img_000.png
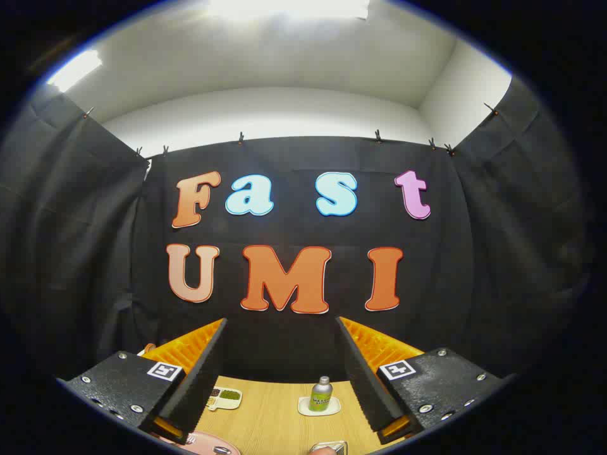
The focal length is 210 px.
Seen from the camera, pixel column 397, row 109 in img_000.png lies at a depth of 64.7 inches.
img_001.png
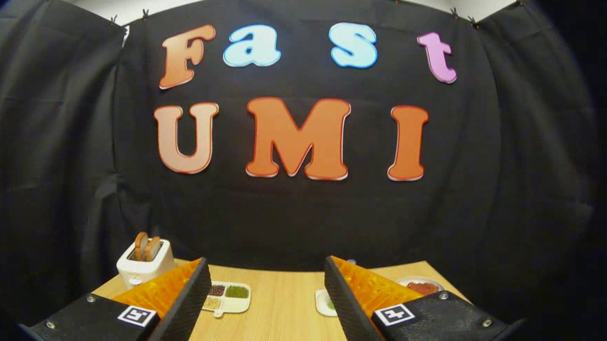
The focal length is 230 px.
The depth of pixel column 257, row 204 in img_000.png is 35.3 inches.
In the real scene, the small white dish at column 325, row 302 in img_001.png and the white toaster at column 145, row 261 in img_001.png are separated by 20.6 inches, point to point.
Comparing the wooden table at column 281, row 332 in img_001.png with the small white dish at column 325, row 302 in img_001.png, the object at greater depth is the small white dish.
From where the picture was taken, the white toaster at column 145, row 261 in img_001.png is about 17.8 inches away.
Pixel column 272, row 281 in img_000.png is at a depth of 31.2 inches.
